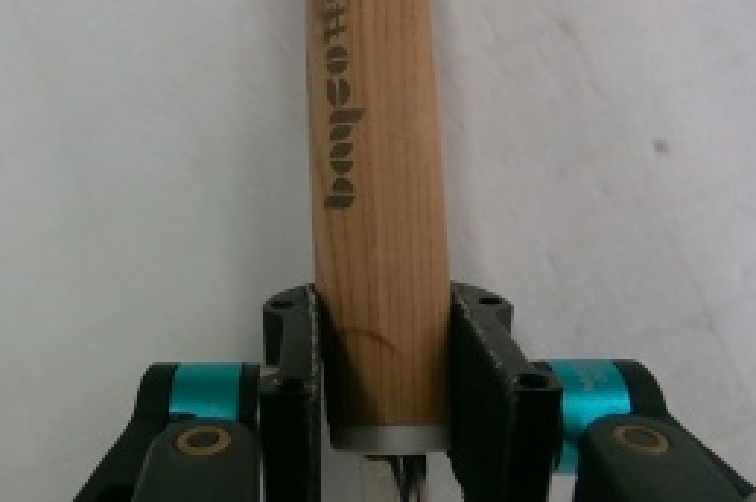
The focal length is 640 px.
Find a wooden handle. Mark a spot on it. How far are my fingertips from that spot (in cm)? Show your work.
Where the fingertips would meet: pixel (365, 362), depth ≈ 11.2 cm
Wooden handle: pixel (380, 249), depth ≈ 8.6 cm
Forward = object depth - fingertip depth = 8.6 - 11.2 = -2.6 cm
Right of the fingertips ≈ 0.0 cm
Down from the fingertips ≈ -1.7 cm
Straight-line distance = √(forward² + right² + down²) = √((-2.6)² + 0.0² + (-1.7)²) = 3.1 cm
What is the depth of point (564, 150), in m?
0.114
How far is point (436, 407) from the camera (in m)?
0.086
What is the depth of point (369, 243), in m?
0.087
